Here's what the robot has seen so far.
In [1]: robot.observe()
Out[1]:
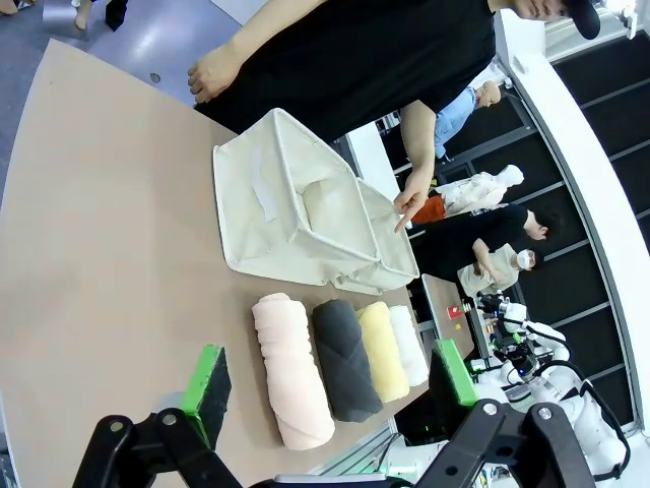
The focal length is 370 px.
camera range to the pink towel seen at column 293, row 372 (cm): 45.8
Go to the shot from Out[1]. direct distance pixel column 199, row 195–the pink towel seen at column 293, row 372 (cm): 27.9
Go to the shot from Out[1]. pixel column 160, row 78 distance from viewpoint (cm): 166.2
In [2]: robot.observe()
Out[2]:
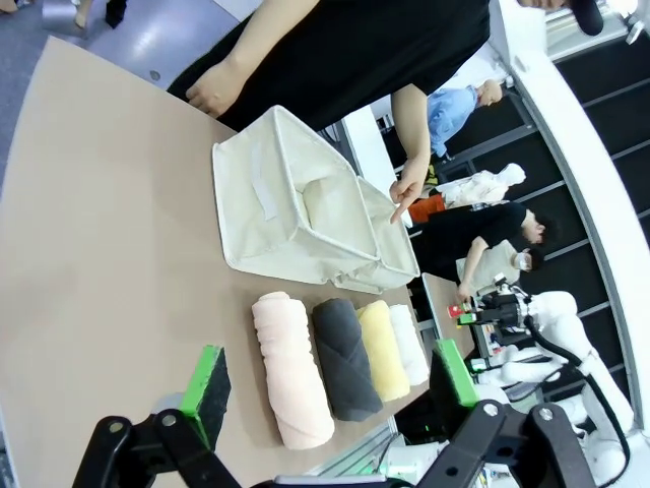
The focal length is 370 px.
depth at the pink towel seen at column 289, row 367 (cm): 45.7
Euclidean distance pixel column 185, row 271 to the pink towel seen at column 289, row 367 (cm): 17.9
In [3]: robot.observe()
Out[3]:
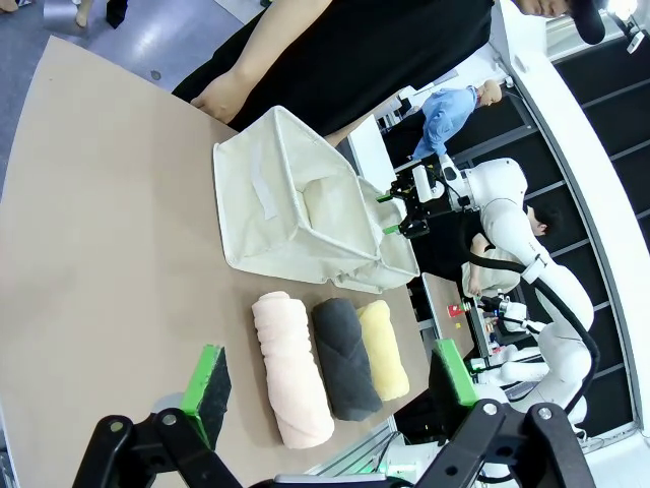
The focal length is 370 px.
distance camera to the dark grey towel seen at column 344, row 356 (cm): 58.3
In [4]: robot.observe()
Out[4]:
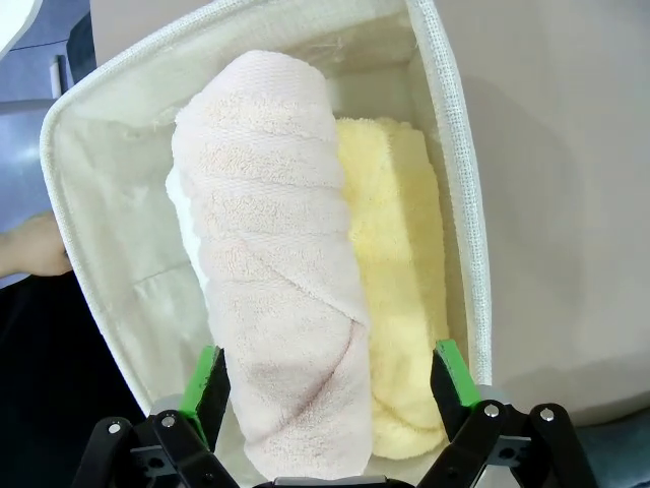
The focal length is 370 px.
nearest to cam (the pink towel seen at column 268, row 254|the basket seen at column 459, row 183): basket
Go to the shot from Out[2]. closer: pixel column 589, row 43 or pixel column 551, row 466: pixel column 551, row 466
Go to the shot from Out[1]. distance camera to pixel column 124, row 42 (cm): 148.7
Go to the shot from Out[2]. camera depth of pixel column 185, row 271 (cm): 43.3
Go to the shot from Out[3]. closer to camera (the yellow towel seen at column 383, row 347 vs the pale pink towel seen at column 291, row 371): pale pink towel
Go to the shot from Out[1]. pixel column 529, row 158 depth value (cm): 366.2
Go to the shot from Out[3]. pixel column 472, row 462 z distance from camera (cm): 7.9
